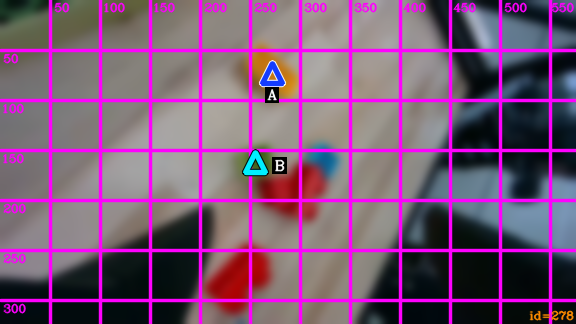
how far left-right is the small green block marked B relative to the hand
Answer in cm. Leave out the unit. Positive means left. 4.9
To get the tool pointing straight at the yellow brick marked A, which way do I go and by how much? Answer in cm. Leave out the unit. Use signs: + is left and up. 3.1, 4.0
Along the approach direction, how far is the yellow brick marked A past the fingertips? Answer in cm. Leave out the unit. 24.8
